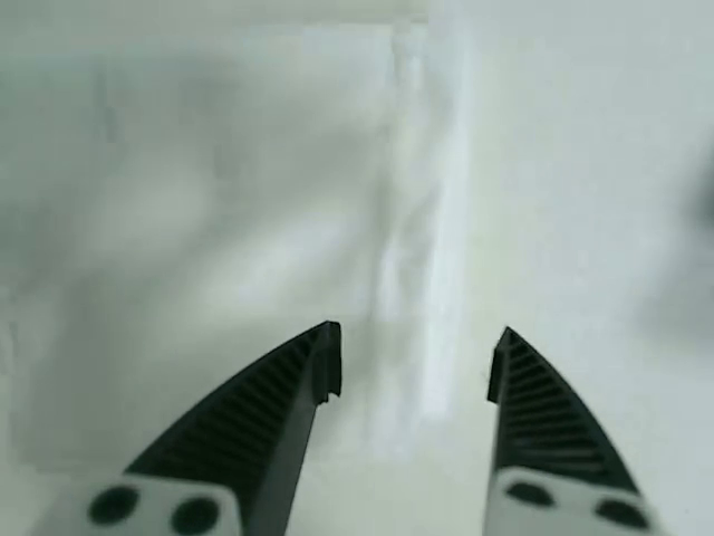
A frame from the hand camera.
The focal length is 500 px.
What's the distance to point (x=454, y=491) from the camera position, in centimeters? Number only.
22.4
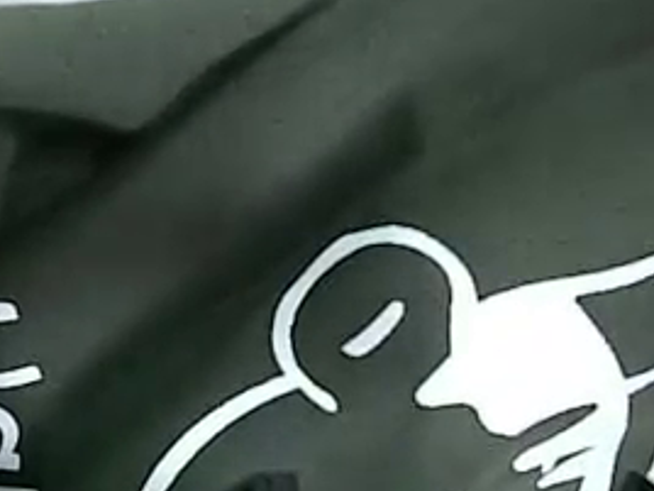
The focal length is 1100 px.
What's the distance to point (x=286, y=379) from the camera position, in centimeters? Number only.
15.4
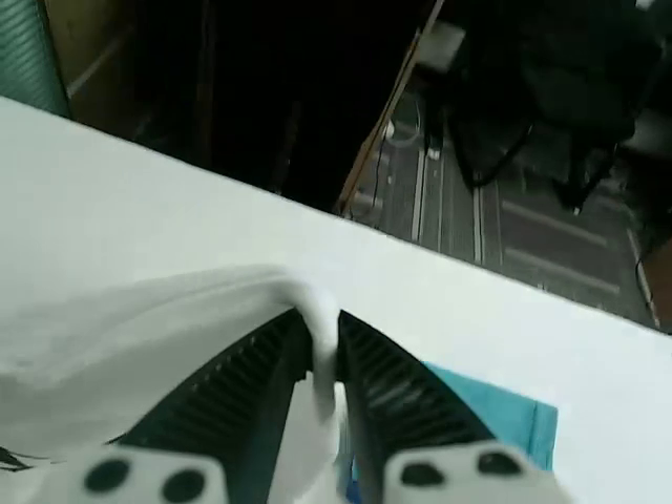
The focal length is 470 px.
What's the distance to point (x=498, y=143) from the camera position, in centimeters? Number only.
209.1
